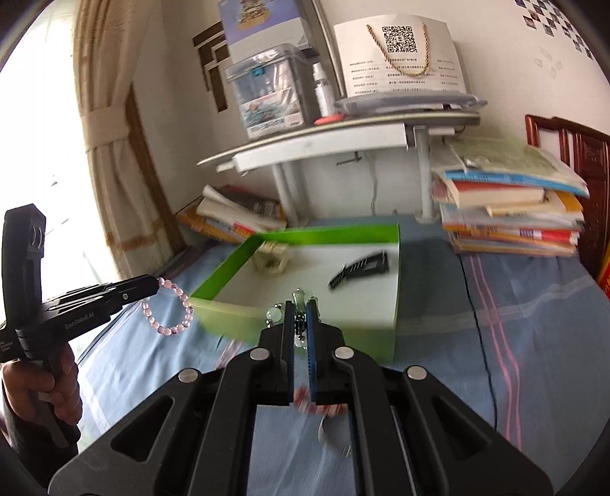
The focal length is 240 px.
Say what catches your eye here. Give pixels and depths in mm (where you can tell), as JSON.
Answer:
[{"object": "black cable", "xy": [477, 324]}, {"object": "box", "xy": [229, 319], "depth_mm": 274}]

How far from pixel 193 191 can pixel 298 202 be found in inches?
13.27

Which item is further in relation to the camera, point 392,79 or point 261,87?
point 261,87

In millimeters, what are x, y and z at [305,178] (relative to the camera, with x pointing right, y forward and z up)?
(11, 608, 184)

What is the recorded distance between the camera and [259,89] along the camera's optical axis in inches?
14.80

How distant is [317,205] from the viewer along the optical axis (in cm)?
63.9

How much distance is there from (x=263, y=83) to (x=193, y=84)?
0.360 metres

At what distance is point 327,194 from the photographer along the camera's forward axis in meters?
0.612

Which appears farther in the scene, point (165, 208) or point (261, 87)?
point (165, 208)

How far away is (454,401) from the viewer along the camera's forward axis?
4.5 cm

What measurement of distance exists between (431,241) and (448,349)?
233mm

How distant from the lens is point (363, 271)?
35.6 cm

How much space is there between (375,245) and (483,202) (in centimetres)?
19.2

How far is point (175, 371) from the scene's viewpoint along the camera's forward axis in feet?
0.890

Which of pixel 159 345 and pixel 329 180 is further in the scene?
pixel 329 180

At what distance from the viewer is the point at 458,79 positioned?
27.9 centimetres

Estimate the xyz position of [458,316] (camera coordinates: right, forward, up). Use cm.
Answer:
(20.1, 24.3, -8.8)

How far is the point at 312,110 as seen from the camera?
38.8 centimetres
